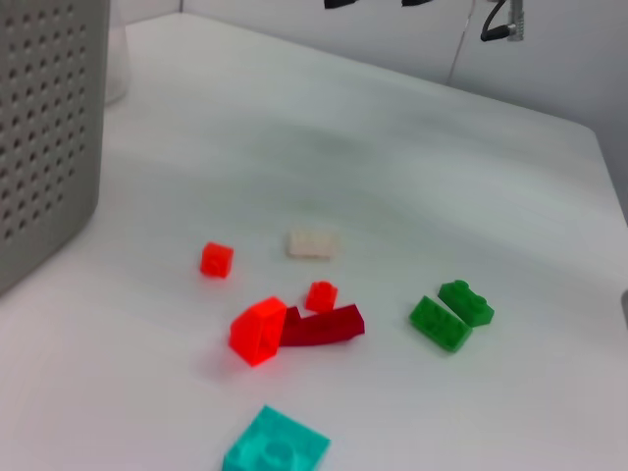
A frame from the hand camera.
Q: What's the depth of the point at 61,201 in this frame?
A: Estimated at 0.308 m.
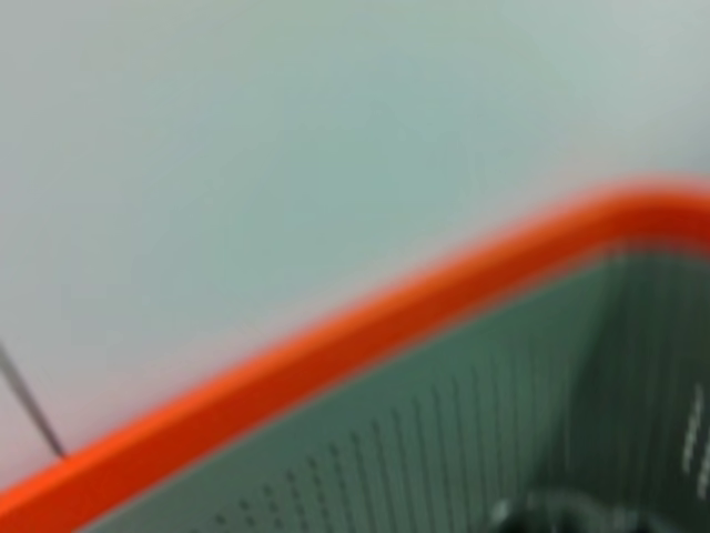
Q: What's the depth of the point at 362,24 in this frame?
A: Estimated at 0.210 m.
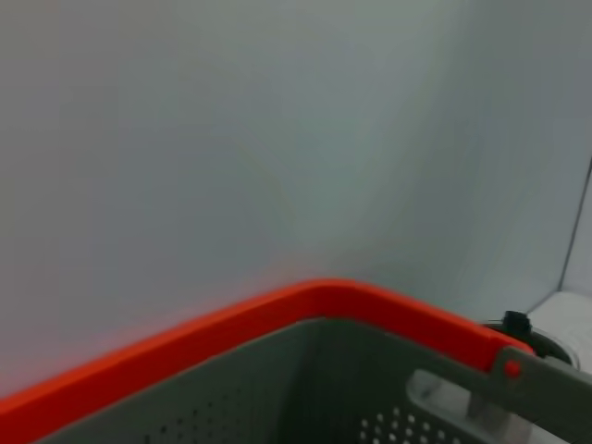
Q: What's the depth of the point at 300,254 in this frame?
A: Estimated at 0.363 m.
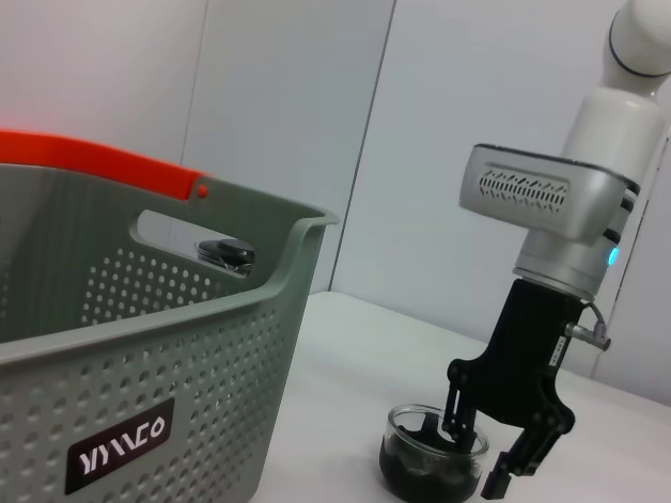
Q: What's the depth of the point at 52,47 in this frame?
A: Estimated at 0.482 m.
